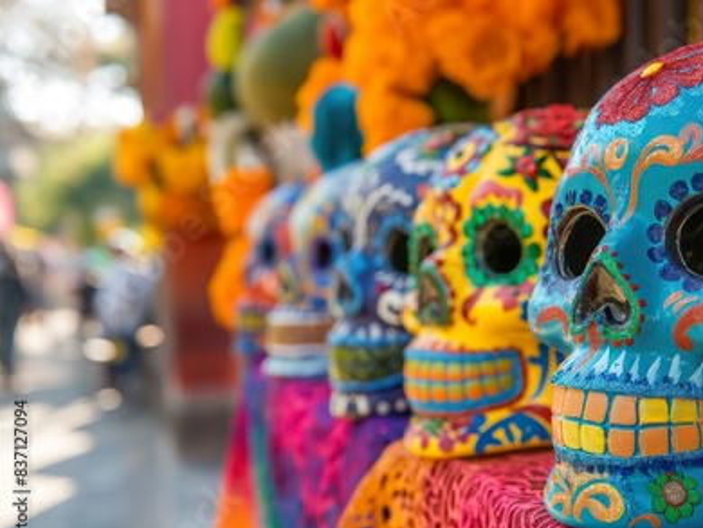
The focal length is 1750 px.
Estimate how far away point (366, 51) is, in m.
1.20
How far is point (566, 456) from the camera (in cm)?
66.9
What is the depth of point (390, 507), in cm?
85.9
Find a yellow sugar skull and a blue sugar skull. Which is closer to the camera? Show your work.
Yellow sugar skull: pixel (483, 289), depth ≈ 82.3 cm
Blue sugar skull: pixel (379, 273), depth ≈ 98.5 cm
Compare the depths: 82.3 < 98.5
Closer: yellow sugar skull
